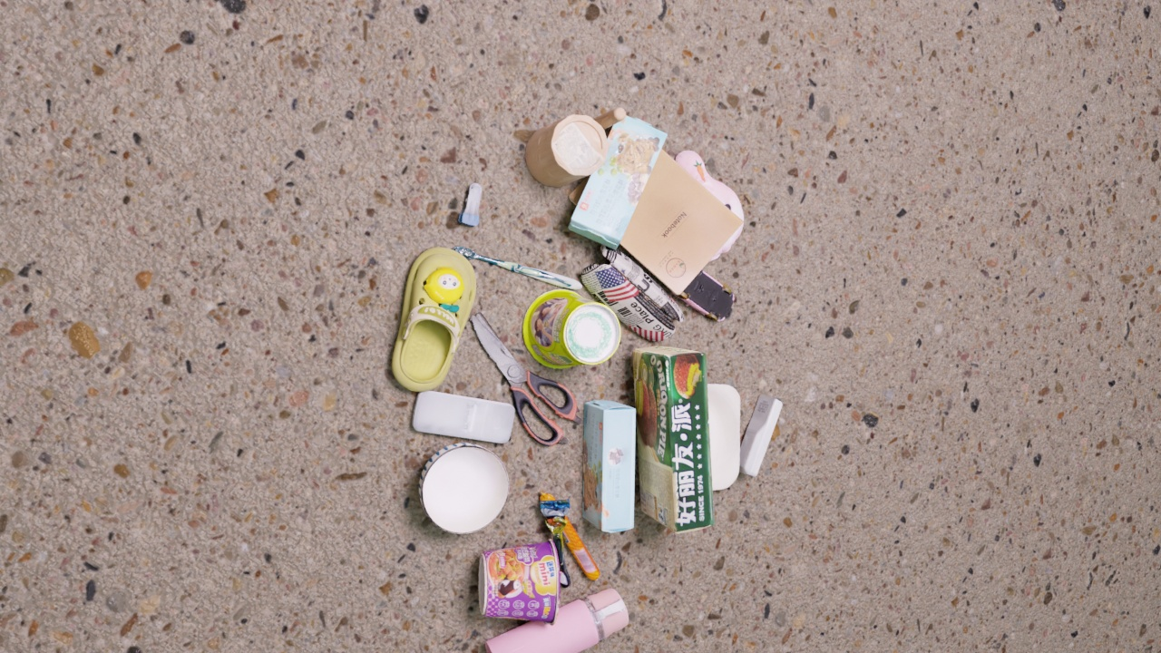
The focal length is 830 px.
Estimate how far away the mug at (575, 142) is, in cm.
110.9
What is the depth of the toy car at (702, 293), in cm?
122.9
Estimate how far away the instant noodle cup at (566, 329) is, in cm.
111.3
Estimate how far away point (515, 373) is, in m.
1.142
